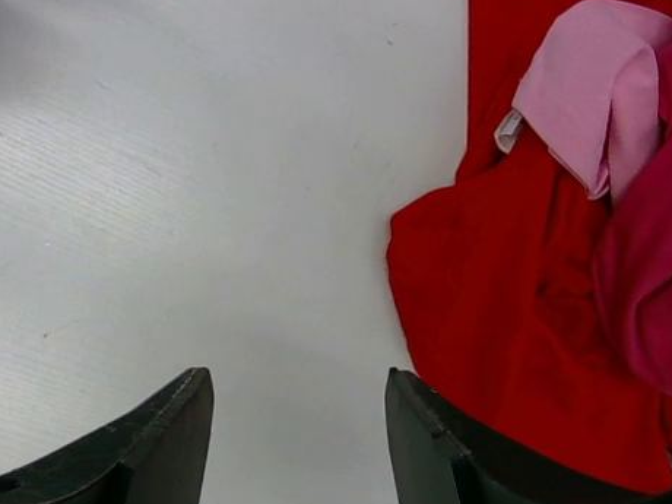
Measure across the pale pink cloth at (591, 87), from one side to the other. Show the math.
Physical size ≈ 7.9 cm
Opposite edges: (534, 57), (657, 123)
Size in pixels = √((657 - 534)² + (123 - 57)²) = 140 px
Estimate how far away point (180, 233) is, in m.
0.332
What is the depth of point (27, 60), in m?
0.304
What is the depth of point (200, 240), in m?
0.335
